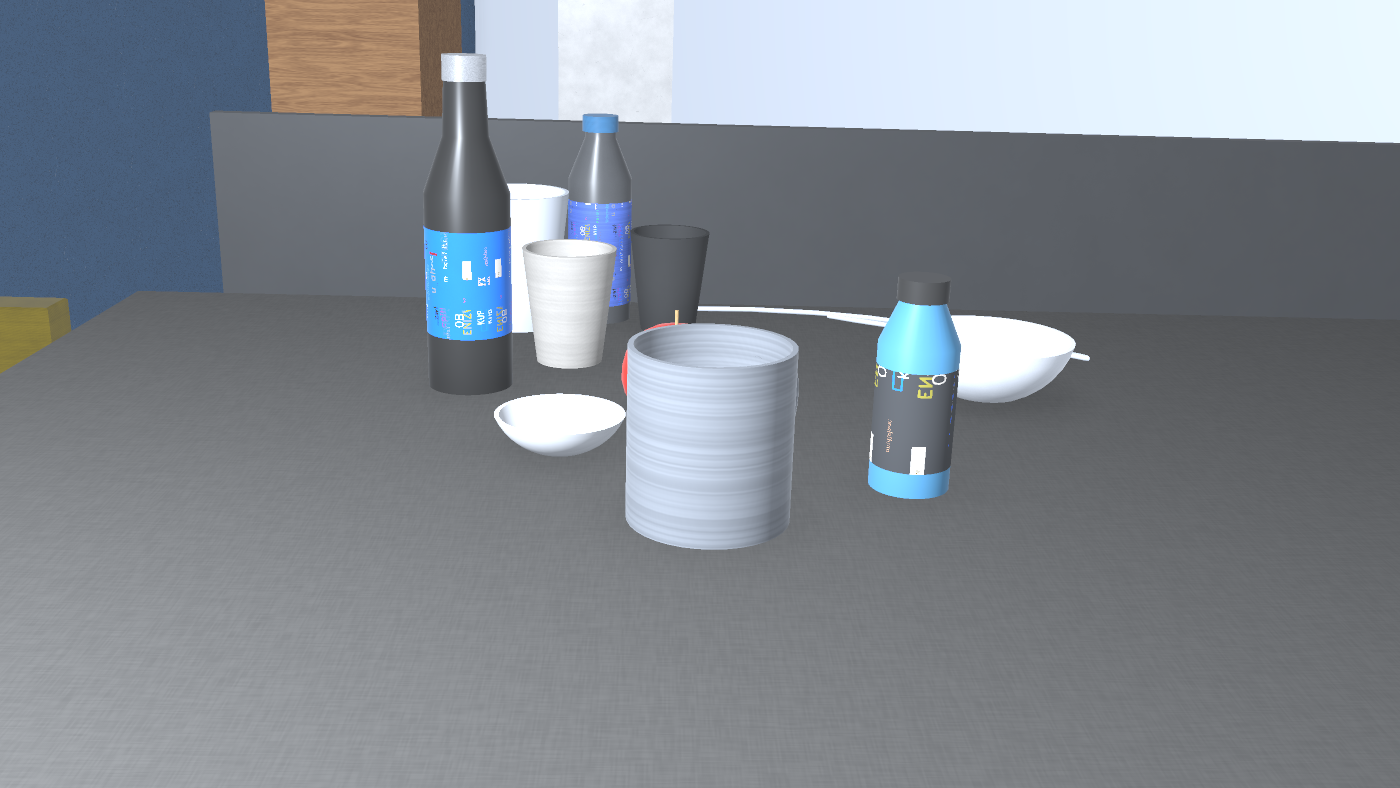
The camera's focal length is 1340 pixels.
Operator: The bowl at (559, 420) or the bottle at (604, 203): which one is farther away from the camera?
Robot: Measured from the camera, the farther of the bowl at (559, 420) and the bottle at (604, 203) is the bottle.
Operator: For the log: distance between the bottle at (604, 203) and the spot at pixel (211, 448)? (in millimetres)
Robot: The bottle at (604, 203) and the spot at pixel (211, 448) sit about 411 mm from each other.
Operator: How far away from the viewer does the cup at (668, 272) sit? (in millimetres)
Robot: The cup at (668, 272) is at a depth of 1091 mm.
